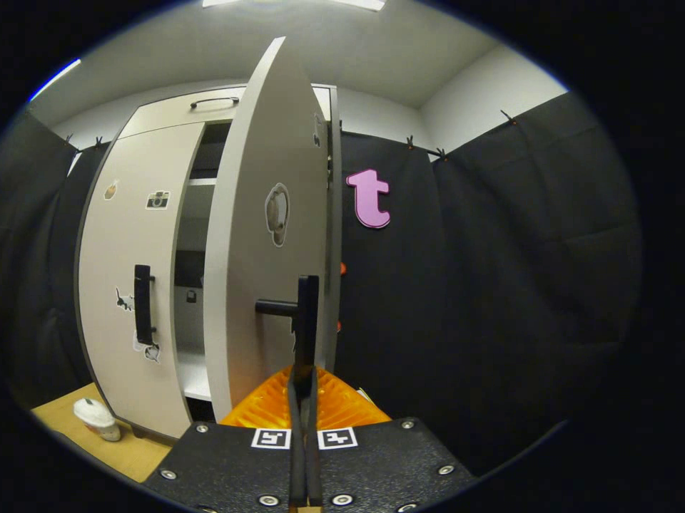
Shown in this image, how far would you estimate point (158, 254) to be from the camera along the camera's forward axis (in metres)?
0.283

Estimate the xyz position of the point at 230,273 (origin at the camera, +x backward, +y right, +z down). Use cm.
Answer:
(-10.6, -5.7, 1.0)

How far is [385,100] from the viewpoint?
73.08 inches

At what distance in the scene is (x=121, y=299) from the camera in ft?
0.824

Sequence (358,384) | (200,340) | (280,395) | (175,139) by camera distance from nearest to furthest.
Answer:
(280,395) → (175,139) → (200,340) → (358,384)

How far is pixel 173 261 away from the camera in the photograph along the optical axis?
29.9cm

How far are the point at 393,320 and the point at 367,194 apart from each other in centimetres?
61.7

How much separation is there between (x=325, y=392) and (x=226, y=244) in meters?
0.103

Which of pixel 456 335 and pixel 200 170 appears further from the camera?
pixel 456 335

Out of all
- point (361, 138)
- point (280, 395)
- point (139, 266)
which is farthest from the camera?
point (361, 138)

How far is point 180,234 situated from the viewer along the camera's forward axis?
1.835 ft

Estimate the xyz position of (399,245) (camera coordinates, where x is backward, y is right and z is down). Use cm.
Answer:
(-96.9, 25.1, -5.4)

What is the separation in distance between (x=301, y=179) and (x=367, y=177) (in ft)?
2.700

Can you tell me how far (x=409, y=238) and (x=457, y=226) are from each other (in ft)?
0.852

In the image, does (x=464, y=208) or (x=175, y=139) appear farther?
(x=464, y=208)

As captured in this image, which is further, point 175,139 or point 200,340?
point 200,340

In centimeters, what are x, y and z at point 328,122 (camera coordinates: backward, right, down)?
(-39.4, -1.4, -31.3)

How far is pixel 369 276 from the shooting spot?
0.916 metres

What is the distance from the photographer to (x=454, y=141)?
152.9 cm

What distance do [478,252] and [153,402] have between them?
1.170 m

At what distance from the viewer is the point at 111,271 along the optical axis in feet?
0.818

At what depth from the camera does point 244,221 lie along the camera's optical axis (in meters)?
0.120

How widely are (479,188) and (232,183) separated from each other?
1053 mm
